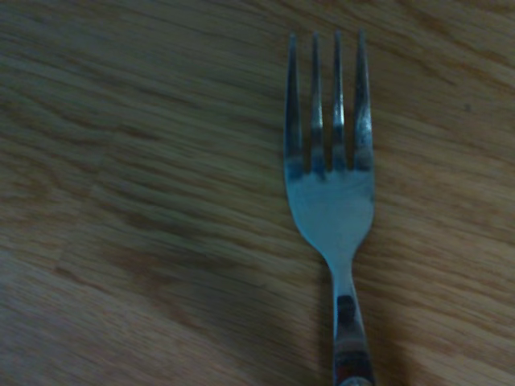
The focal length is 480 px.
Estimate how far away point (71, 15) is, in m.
0.158
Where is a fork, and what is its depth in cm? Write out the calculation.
Pixel: (330, 199)
Edge pixels: (291, 211), (373, 207)
Size in pixels = √((373 - 291)² + (211 - 207)²) = 82 px
True size ≈ 2.5 cm
Distance = focal length × true size / size in pixels = 480 × 2.5 / 82 = 14.6 cm
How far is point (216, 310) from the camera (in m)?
0.149
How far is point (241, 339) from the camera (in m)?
0.148
